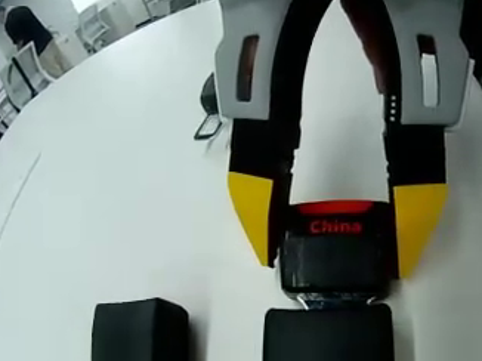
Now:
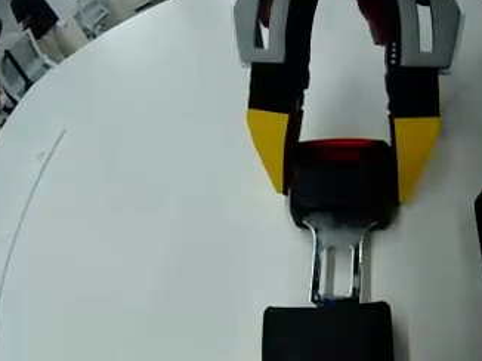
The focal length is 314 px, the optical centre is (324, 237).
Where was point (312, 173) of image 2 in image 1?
moved
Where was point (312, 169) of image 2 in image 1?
moved
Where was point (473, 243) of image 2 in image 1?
hidden
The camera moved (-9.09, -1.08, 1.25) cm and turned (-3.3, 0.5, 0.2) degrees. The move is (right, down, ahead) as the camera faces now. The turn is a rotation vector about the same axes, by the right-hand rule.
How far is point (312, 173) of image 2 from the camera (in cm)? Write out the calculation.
Same point in image 1: it moved, so can't triangulate
Estimated depth ≈ 15.0 cm
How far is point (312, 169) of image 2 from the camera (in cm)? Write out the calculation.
Same point in image 1: it moved, so can't triangulate
Estimated depth ≈ 15.1 cm
